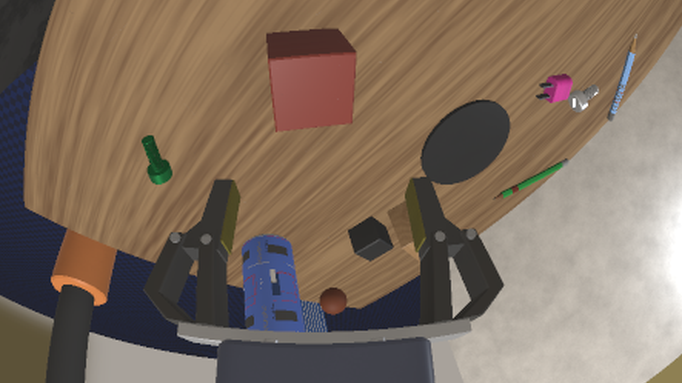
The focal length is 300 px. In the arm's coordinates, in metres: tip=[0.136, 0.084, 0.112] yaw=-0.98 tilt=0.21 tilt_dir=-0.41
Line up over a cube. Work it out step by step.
Cube: pixel (370, 239)
Spot straight below the gripper: (301, 103)
Error right in the picture ≈ 0.057 m
Error up in the picture ≈ -0.147 m
Picture right, in the arm's axes = (cos(yaw), sin(yaw)) = (cos(-0.98), sin(-0.98)) = (0.557, -0.830)
Picture up, in the arm's axes = (-sin(yaw), cos(yaw)) = (0.830, 0.557)
Move = error right × picture right + error up × picture up = 0.057 × (0.557, -0.830) + (-0.147) × (0.830, 0.557) = (-0.090, -0.129) m
Goal = tip + move = (0.136, 0.084) + (-0.090, -0.129) = (0.046, -0.045) m
Distance to move = √((-0.090)² + (-0.129)²) = 0.157 m
Lined up before moving (within 0.02 m)? 0.157 ≥ 0.02, so no
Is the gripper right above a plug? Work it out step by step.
Plug: pixel (556, 88)
Spot straight below the gripper: (301, 103)
Error right in the picture ≈ 0.234 m
Error up in the picture ≈ 0.009 m
Picture right, in the arm's axes = (cos(yaw), sin(yaw)) = (cos(-0.98), sin(-0.98)) = (0.557, -0.830)
Picture up, in the arm's axes = (-sin(yaw), cos(yaw)) = (0.830, 0.557)
Move = error right × picture right + error up × picture up = 0.234 × (0.557, -0.830) + 0.009 × (0.830, 0.557) = (0.138, -0.189) m
Goal = tip + move = (0.136, 0.084) + (0.138, -0.189) = (0.274, -0.105) m
Distance to move = √(0.138² + (-0.189)²) = 0.234 m
Lined up (within 0.02 m)? 0.234 ≥ 0.02, so no
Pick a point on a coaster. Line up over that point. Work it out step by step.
Coaster: pixel (465, 142)
Spot straight below the gripper: (301, 103)
Error right in the picture ≈ 0.147 m
Error up in the picture ≈ -0.053 m
Picture right, in the arm's axes = (cos(yaw), sin(yaw)) = (cos(-0.98), sin(-0.98)) = (0.557, -0.830)
Picture up, in the arm's axes = (-sin(yaw), cos(yaw)) = (0.830, 0.557)
Move = error right × picture right + error up × picture up = 0.147 × (0.557, -0.830) + (-0.053) × (0.830, 0.557) = (0.038, -0.152) m
Goal = tip + move = (0.136, 0.084) + (0.038, -0.152) = (0.174, -0.068) m
Distance to move = √(0.038² + (-0.152)²) = 0.157 m
Lined up before moving (within 0.02 m)? 0.157 ≥ 0.02, so no
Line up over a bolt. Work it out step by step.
Bolt: pixel (157, 166)
Spot straight below the gripper: (301, 103)
Error right in the picture ≈ -0.111 m
Error up in the picture ≈ -0.028 m
Picture right, in the arm's axes = (cos(yaw), sin(yaw)) = (cos(-0.98), sin(-0.98)) = (0.557, -0.830)
Picture up, in the arm's axes = (-sin(yaw), cos(yaw)) = (0.830, 0.557)
Move = error right × picture right + error up × picture up = -0.111 × (0.557, -0.830) + (-0.028) × (0.830, 0.557) = (-0.085, 0.077) m
Goal = tip + move = (0.136, 0.084) + (-0.085, 0.077) = (0.051, 0.161) m
Distance to move = √((-0.085)² + 0.077²) = 0.115 m
Lined up before moving (within 0.02 m)? 0.115 ≥ 0.02, so no
